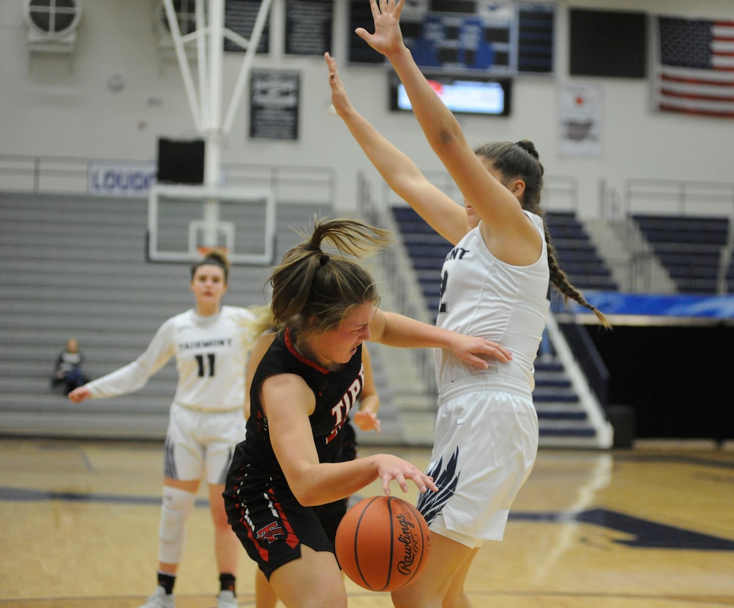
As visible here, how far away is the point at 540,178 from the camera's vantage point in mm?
2990

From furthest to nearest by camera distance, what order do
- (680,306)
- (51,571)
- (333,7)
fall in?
1. (333,7)
2. (680,306)
3. (51,571)

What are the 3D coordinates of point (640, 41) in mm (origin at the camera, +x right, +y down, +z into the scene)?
(5862, -5621, 19188)

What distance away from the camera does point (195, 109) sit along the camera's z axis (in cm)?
1369

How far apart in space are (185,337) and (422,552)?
3.02 metres

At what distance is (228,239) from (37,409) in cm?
455

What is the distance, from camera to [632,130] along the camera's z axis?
63.7 ft

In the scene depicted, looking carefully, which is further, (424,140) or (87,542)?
(424,140)

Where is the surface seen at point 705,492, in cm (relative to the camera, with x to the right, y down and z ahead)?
(368, 205, 973)

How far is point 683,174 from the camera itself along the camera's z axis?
19.5 metres

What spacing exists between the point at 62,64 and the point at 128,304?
609cm

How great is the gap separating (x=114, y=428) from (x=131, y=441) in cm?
35

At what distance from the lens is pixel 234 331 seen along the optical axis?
526cm

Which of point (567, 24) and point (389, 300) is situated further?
point (567, 24)

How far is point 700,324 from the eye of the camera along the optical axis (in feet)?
54.1

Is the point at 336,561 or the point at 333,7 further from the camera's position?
the point at 333,7

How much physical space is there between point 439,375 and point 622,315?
13.1m

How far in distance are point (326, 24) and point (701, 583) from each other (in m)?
15.2

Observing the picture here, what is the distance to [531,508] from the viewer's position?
828 cm

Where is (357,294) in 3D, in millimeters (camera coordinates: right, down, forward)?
(-26, -27, 2555)

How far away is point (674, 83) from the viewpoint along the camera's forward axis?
760 inches

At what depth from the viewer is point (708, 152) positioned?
64.1 feet

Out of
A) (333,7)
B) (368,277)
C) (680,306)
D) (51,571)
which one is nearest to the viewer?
(368,277)
